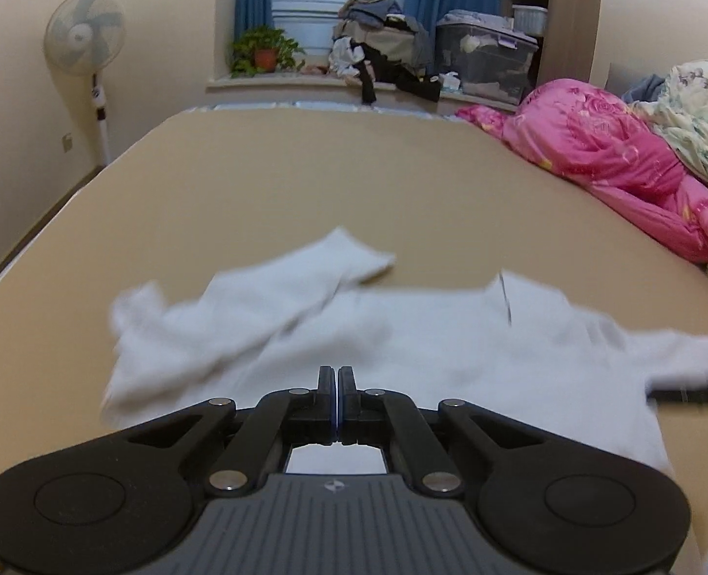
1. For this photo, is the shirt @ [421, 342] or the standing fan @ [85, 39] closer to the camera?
The nearer one is the shirt.
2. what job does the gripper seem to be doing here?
probably folding or handling clothes
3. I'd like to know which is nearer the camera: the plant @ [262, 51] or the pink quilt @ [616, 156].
The nearer one is the pink quilt.
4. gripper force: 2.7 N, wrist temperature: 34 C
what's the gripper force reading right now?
the gripper force is reading 2.7 N.
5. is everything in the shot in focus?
no, the white cloth in the middle looks blurry while the gripper up front is sharper.
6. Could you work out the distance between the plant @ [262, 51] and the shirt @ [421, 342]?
About 2.071 m apart.
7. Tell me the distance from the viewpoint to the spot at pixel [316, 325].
Maybe 0.332 m.
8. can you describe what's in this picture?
a black gripper is held over a white piece of clothing on a wide tan surface, with a fan, a plant, a pink quilt and a pile of clothes farther back.
